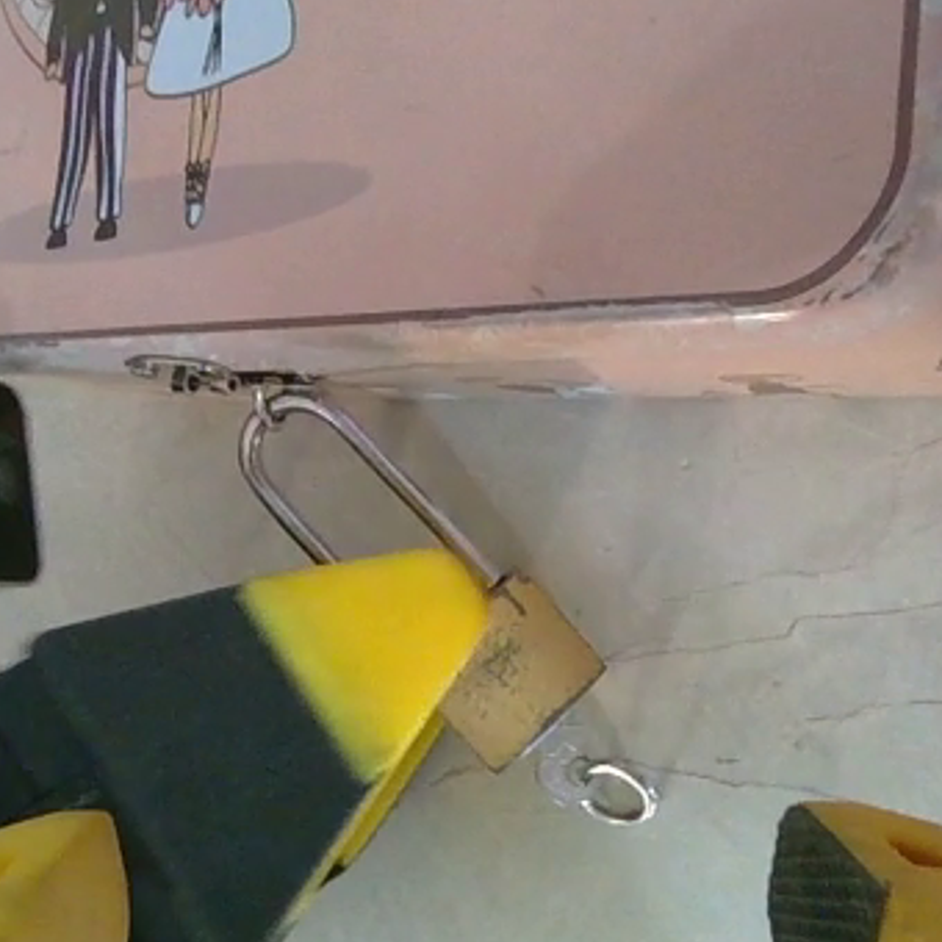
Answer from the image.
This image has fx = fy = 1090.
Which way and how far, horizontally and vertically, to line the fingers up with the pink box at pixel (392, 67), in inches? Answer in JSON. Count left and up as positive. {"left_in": 0.3, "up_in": 2.2}
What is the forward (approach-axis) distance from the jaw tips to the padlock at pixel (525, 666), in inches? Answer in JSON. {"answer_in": 3.9}
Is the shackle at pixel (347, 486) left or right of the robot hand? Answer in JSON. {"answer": "left"}
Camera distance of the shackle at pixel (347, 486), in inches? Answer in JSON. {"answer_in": 10.3}
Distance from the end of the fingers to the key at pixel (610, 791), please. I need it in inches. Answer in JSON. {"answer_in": 5.0}
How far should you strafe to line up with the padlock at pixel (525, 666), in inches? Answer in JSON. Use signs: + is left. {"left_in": -0.6}
